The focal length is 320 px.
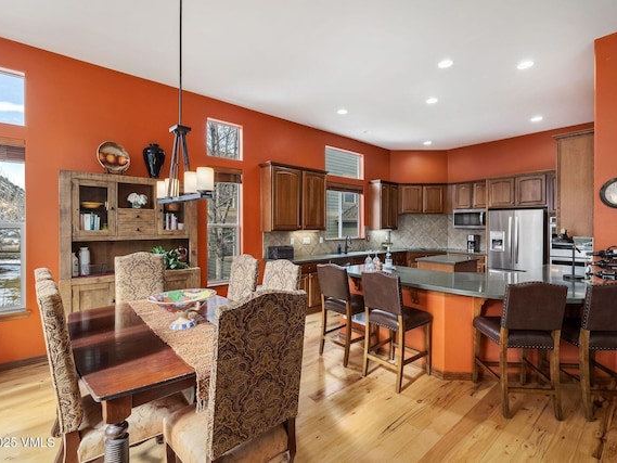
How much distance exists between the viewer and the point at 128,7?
104 inches

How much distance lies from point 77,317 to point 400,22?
3.47m

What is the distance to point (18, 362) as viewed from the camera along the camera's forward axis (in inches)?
130

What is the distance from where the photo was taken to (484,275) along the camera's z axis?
3.31 metres

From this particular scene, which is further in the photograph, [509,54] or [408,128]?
[408,128]

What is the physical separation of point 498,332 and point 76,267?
4.01 metres

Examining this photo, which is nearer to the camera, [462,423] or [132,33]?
[462,423]

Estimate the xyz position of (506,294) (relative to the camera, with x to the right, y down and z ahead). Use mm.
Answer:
(1427, 451, 2202)

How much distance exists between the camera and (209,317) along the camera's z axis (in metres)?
2.34

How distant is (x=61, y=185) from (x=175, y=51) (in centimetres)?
174

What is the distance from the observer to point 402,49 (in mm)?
3096

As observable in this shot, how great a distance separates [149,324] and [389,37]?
3.13 m

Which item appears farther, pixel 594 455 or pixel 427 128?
pixel 427 128

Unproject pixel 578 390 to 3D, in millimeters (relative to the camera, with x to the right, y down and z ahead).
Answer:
(2312, 1364, 2594)

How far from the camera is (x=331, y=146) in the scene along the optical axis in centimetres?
613

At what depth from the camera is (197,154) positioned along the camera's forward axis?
435 centimetres

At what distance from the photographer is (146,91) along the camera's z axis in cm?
399

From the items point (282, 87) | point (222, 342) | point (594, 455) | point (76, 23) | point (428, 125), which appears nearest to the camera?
point (222, 342)

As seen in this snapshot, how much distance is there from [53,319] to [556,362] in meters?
3.08

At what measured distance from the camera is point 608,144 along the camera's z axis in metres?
2.70

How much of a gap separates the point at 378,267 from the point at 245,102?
300cm

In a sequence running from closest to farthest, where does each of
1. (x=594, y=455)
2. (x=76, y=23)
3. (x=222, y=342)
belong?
(x=222, y=342) < (x=594, y=455) < (x=76, y=23)

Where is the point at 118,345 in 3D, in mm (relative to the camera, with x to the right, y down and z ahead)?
(-1068, 644, 1851)
